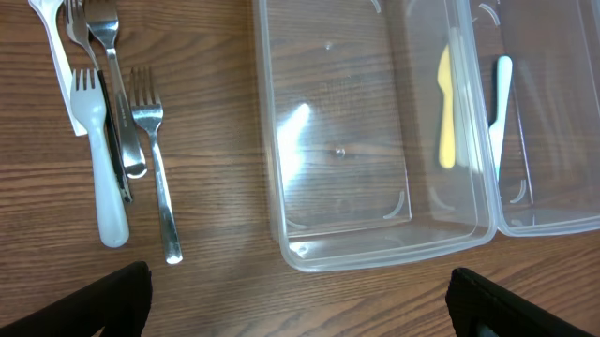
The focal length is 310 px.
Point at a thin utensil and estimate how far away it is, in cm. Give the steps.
Pixel: (88, 106)
Edge pixels: (81, 71), (116, 246)
Apparent span = sqrt((116 - 81)**2 + (246 - 71)**2) = 178 px
Real span ~ 15.7 cm
Distance from the camera = focal length * real span / apparent span = 310 * 15.7 / 178 = 27.3 cm
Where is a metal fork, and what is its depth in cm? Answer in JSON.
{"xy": [78, 32], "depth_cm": 26.8}
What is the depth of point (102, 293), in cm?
7.2
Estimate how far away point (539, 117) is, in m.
0.419
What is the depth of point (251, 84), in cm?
31.1
